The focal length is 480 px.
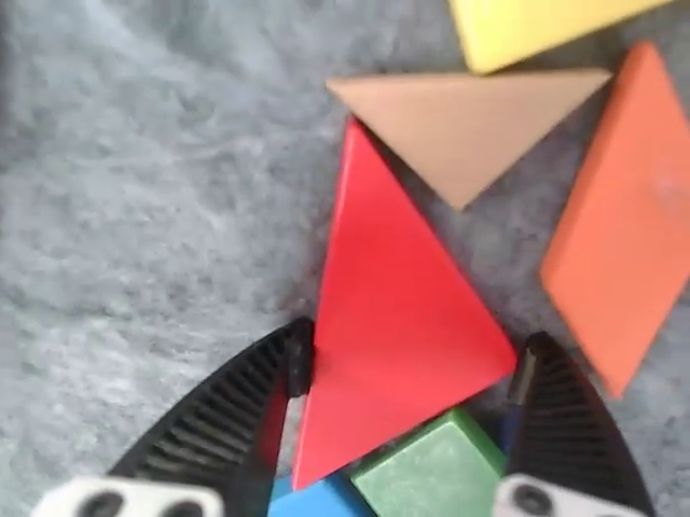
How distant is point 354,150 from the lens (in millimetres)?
93

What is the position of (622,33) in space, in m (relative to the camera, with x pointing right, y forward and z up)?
(0.048, 0.087, 0.040)

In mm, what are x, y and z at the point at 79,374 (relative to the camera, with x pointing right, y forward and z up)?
(-70, 124, -29)

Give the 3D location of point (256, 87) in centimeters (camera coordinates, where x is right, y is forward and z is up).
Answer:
(-1.9, 9.2, 3.2)

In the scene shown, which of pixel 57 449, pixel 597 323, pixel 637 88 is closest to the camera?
pixel 637 88

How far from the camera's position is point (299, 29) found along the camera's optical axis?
8.7cm

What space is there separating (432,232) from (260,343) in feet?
0.146

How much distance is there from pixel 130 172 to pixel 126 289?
0.029m

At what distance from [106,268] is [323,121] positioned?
6.1cm

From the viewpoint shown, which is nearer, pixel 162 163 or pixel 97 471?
pixel 162 163

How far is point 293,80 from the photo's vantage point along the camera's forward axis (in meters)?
0.091

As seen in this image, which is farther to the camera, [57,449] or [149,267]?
[57,449]

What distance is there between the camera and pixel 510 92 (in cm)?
8.5

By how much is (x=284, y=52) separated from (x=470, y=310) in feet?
0.214

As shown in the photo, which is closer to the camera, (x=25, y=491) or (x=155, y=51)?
(x=155, y=51)

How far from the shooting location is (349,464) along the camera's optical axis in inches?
5.34

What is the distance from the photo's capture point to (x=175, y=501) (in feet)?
0.230

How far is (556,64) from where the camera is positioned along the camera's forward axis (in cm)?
9.0

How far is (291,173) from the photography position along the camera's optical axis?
0.099m

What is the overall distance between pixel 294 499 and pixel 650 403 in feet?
0.312

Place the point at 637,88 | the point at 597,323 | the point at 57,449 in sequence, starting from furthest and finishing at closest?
the point at 57,449 → the point at 597,323 → the point at 637,88

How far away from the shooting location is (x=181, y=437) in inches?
3.28
